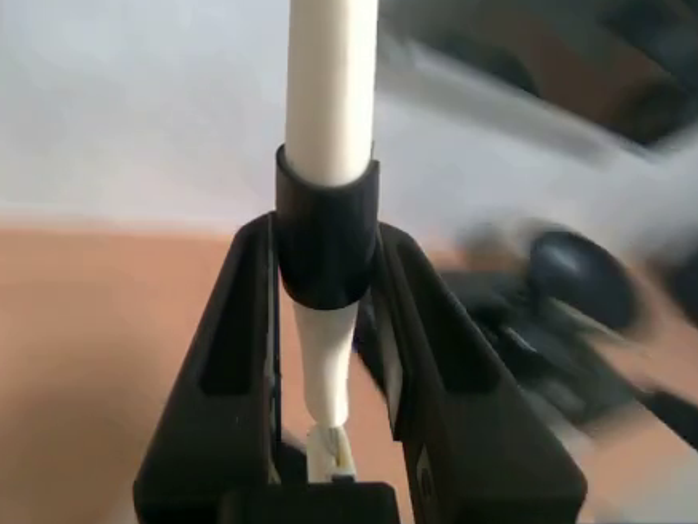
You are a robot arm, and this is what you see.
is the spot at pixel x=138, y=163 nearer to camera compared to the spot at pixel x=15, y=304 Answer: No
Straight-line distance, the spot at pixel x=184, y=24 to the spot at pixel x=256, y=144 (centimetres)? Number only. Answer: 22.1
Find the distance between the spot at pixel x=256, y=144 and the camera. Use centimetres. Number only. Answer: 75.0
